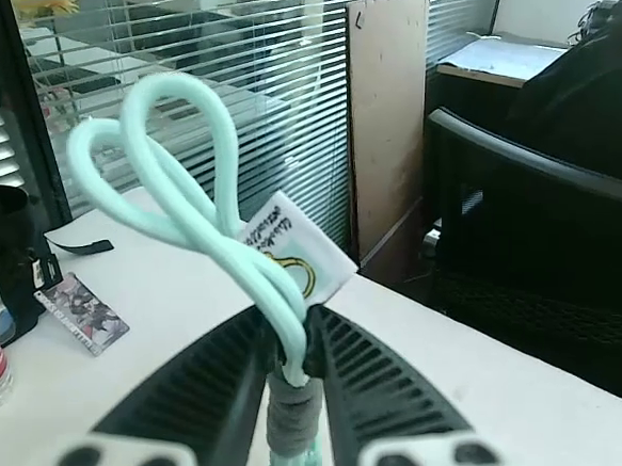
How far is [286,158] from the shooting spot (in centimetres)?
114.7

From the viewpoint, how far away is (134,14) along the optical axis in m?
0.771

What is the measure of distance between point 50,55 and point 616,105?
801 millimetres

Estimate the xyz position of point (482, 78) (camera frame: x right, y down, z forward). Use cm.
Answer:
(51.5, -46.4, 143.9)

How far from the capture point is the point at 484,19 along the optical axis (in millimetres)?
1716

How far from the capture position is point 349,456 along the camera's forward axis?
0.083 metres

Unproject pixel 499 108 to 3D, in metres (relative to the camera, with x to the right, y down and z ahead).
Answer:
(0.573, -0.379, 1.456)

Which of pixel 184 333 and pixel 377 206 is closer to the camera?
pixel 184 333

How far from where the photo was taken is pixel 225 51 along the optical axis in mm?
926

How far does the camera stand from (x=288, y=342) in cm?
12.3

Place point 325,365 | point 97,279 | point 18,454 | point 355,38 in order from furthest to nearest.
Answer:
point 355,38 → point 97,279 → point 18,454 → point 325,365

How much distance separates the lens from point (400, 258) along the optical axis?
1535 millimetres

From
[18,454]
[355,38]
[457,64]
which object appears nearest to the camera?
[18,454]

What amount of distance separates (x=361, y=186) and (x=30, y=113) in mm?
763

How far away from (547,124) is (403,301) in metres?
0.372

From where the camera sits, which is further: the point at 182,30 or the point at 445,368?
the point at 182,30

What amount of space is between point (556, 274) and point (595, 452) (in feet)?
0.871

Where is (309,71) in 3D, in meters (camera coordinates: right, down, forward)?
(-0.002, -0.374, 1.115)

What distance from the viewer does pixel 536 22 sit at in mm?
1717

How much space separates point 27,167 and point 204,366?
28.42 inches

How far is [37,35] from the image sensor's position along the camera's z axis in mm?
679

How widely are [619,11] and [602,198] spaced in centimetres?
35.2

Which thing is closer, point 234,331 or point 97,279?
point 234,331
